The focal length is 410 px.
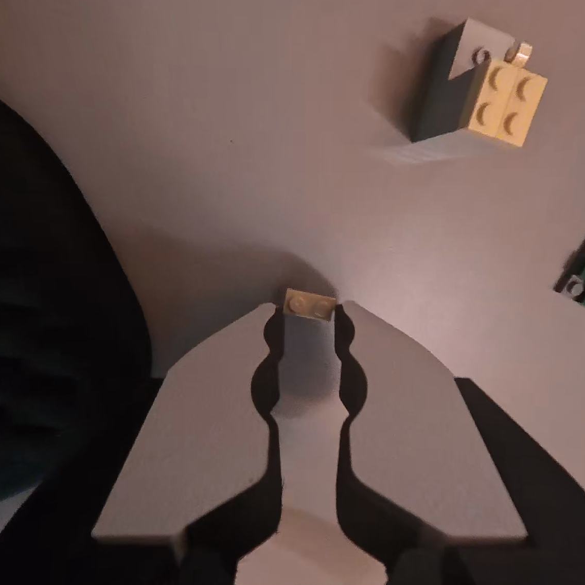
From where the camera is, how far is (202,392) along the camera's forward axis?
8.9 cm

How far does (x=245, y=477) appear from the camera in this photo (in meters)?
0.069

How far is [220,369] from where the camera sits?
97 mm

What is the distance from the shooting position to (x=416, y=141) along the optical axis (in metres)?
0.138

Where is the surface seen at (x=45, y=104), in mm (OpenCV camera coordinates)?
(-69, -51, 126)

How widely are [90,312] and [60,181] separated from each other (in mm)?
38

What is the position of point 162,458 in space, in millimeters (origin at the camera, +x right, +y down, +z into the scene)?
(-23, 31, 74)

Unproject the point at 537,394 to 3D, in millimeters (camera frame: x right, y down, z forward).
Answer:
(105, 45, 169)

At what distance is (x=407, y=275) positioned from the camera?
151 mm

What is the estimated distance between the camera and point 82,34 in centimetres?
12.4

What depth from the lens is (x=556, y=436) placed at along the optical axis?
0.576ft

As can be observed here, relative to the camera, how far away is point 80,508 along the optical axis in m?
0.065

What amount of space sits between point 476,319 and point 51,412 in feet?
0.495

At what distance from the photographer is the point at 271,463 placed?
0.072m
